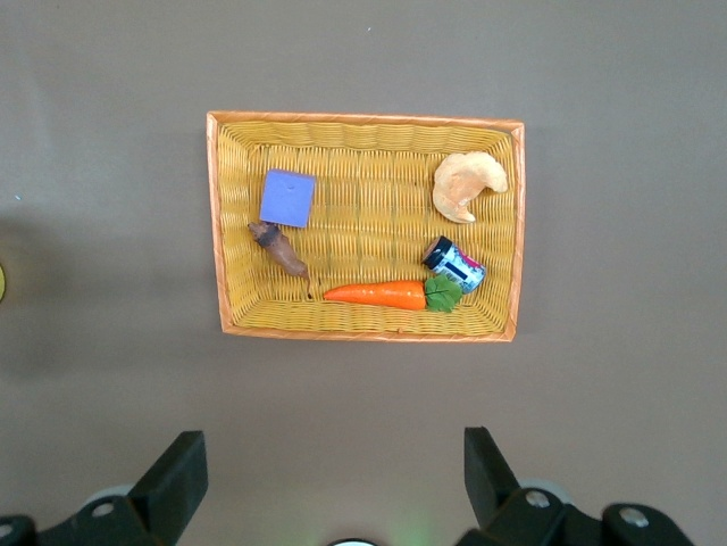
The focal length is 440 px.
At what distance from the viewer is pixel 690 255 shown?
1.930 feet

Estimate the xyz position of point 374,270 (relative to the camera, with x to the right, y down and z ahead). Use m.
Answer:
(0.011, -0.006, 0.591)

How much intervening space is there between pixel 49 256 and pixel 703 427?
0.96 metres

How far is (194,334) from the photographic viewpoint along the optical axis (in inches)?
24.22

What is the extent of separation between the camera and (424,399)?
0.63m

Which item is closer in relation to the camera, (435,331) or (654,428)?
(435,331)

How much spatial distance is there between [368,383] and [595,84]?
0.49m

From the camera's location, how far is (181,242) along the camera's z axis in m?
0.59

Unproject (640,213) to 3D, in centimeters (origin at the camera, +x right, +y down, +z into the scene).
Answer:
(36.3, -8.2, 57.8)

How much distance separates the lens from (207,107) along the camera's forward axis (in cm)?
55.9

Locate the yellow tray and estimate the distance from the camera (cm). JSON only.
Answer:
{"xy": [364, 117], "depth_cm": 49.5}

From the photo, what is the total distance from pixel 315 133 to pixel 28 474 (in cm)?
66.2

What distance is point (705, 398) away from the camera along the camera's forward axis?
2.058 ft

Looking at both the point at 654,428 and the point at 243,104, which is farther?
the point at 654,428

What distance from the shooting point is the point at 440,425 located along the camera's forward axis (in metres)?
0.64

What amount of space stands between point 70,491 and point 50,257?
0.36 metres

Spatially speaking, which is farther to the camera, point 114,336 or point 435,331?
point 114,336

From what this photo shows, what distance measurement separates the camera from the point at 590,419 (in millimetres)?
635
